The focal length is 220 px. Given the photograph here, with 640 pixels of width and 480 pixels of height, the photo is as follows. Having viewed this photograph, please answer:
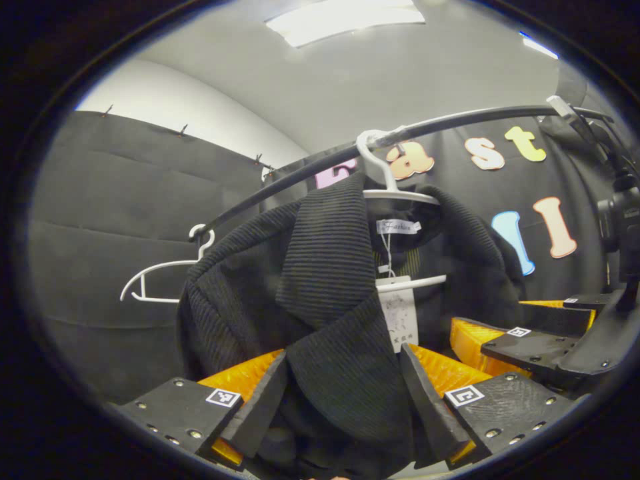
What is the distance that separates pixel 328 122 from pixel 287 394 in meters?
2.57

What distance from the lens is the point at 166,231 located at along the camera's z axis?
0.79 meters

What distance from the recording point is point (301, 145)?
2513 millimetres

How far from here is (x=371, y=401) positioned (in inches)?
3.91

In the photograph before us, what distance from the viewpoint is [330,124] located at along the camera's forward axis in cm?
211.5

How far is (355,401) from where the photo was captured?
100 mm

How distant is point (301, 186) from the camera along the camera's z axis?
1297mm

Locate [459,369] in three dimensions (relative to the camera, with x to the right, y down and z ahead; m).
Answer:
(0.072, 0.080, 0.076)

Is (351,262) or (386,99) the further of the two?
(386,99)

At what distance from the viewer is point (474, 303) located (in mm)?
161

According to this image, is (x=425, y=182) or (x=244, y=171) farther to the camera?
(x=244, y=171)

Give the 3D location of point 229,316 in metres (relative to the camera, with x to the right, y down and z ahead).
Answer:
(-0.060, 0.056, 0.123)

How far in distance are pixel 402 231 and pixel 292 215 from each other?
122 millimetres

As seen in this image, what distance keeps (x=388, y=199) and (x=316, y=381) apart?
205 millimetres

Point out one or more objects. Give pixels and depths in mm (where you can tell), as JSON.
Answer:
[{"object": "black rail", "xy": [290, 180], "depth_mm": 302}, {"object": "paper tag", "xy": [399, 313], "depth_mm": 195}, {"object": "empty white hanger", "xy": [157, 279]}, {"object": "black ribbed jacket", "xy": [317, 267], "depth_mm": 140}]

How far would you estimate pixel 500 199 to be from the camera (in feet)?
1.99

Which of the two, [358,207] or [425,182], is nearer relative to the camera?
[358,207]

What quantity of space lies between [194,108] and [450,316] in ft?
6.78
